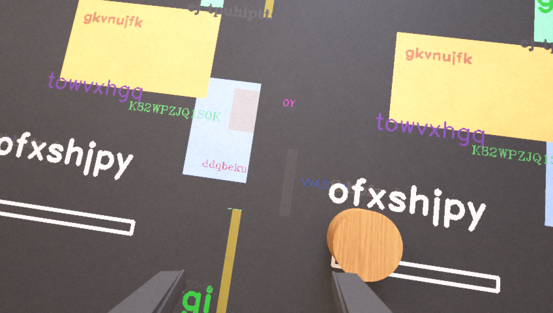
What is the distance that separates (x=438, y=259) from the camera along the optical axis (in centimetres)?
23.9

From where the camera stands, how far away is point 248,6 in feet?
0.908

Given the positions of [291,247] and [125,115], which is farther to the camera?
[125,115]

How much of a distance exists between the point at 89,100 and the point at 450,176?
34.6cm

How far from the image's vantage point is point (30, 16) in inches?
11.22

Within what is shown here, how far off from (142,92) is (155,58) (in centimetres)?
3.7

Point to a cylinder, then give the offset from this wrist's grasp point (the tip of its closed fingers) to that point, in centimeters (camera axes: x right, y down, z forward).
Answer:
(365, 243), offset (7.4, 1.9, 10.4)

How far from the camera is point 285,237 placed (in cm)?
24.6

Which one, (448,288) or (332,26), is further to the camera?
(332,26)

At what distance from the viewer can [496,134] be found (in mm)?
251

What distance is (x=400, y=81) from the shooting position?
261 millimetres

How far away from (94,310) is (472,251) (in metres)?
0.333

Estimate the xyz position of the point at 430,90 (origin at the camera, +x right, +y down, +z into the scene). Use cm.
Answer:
(14.3, -6.2, 25.9)

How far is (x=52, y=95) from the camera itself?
27.3 centimetres

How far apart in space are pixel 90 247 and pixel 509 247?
14.49 inches

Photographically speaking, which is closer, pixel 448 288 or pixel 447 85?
pixel 448 288

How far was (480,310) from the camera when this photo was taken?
0.232 m

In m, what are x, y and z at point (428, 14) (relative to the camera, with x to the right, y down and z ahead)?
(0.146, -0.138, 0.269)
